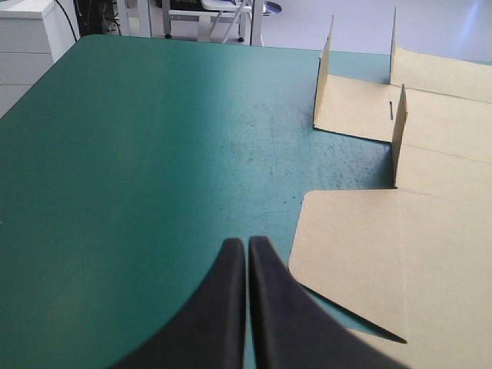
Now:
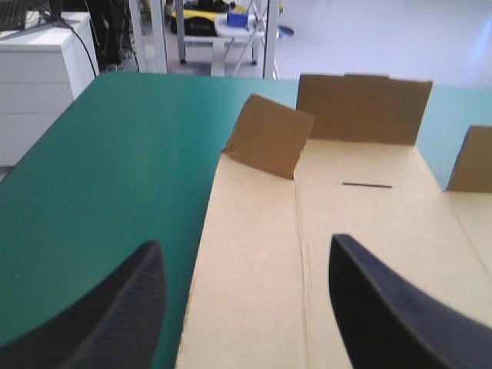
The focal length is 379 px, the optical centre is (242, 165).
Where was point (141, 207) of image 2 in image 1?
[126, 163]
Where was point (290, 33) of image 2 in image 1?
[278, 9]
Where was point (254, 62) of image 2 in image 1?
[241, 38]
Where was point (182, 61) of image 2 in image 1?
[167, 36]
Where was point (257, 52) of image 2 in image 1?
[244, 28]
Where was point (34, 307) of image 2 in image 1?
[20, 252]
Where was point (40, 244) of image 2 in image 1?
[24, 195]
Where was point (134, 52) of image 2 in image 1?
[117, 24]
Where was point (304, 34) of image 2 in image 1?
[292, 10]
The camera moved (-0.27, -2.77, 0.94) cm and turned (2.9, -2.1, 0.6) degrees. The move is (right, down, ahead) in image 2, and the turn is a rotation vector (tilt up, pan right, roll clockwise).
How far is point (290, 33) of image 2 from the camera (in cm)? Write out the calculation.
In image 1: (278, 9)
Lens distortion: small
Corrected for the turn = (278, 9) rotated by (-2.9, 2.1, -0.6) degrees = (290, 30)
Disparity in y = 30 - 33 = -3 px, too small to triangulate
Depth ~ 351.7 cm
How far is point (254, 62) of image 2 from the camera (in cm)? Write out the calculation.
In image 1: (241, 38)
Lens distortion: small
Corrected for the turn = (241, 38) rotated by (-2.9, 2.1, -0.6) degrees = (254, 59)
Disparity in y = 59 - 62 = -3 px, too small to triangulate
Depth ~ 310.2 cm
